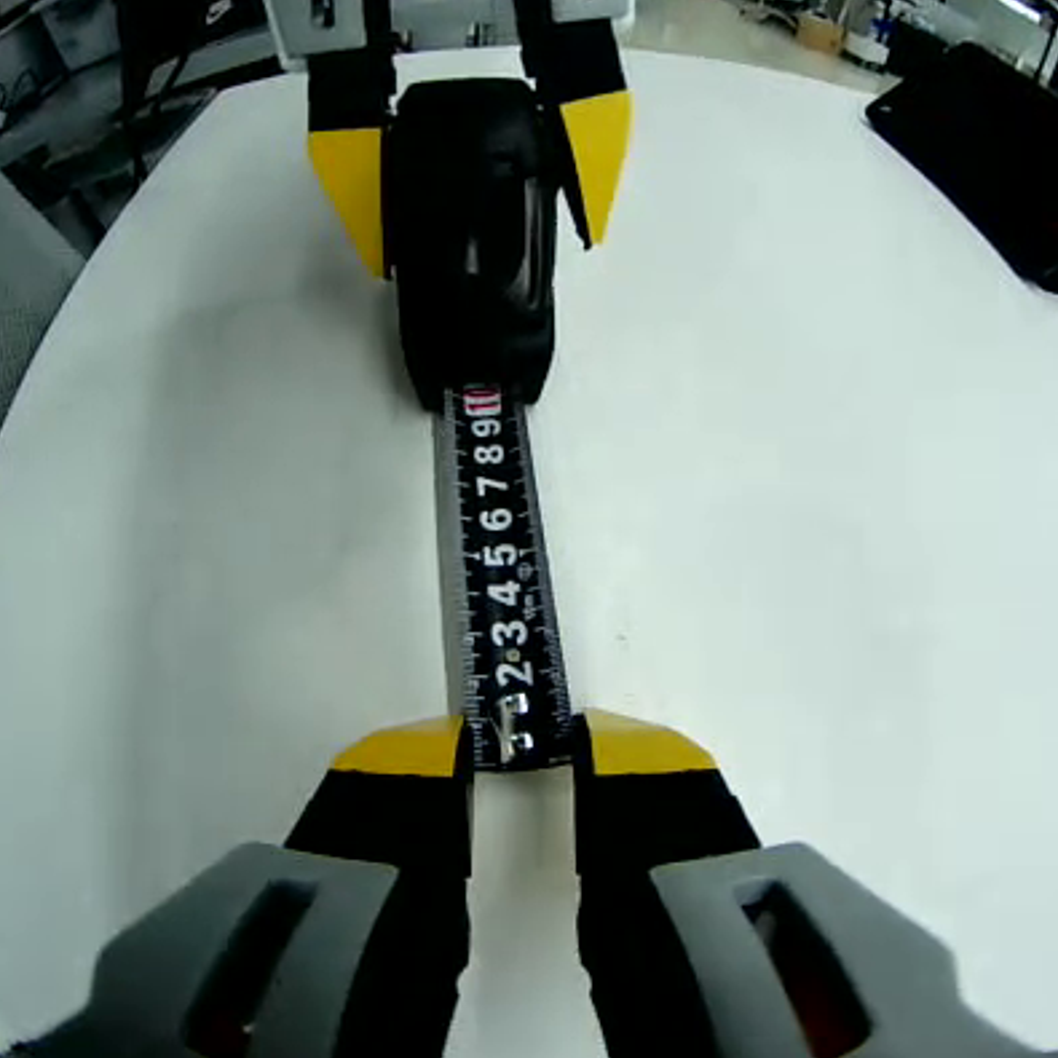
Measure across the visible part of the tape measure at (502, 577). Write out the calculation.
True span ≈ 2.3 cm
Edge pixels: (453, 585), (548, 570)
Apparent span = √((548 − 453)² + (585 − 570)²) = 96 px
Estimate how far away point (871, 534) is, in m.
0.150
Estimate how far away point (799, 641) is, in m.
0.133
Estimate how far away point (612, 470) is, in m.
0.163
